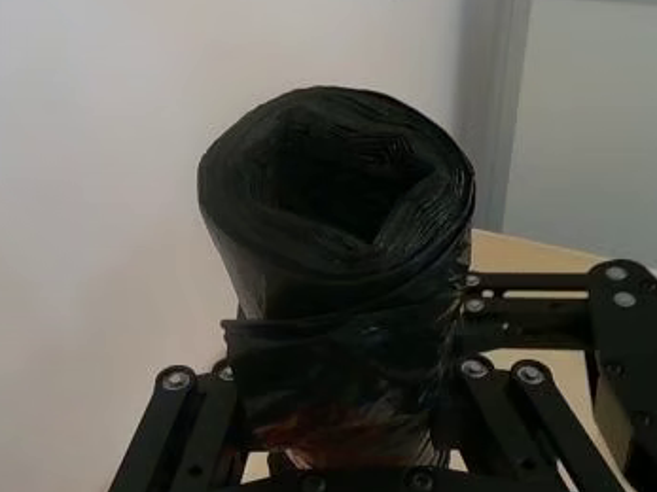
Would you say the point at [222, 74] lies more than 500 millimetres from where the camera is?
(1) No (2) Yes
(1)
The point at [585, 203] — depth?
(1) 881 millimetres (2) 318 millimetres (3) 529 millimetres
(1)
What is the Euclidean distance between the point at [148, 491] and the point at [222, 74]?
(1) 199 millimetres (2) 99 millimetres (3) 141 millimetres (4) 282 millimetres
(4)
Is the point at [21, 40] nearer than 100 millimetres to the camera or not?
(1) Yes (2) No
(2)
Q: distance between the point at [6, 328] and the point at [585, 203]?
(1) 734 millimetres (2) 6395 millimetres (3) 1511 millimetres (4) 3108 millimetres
(1)
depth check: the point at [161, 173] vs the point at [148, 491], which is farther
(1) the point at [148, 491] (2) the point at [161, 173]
(2)
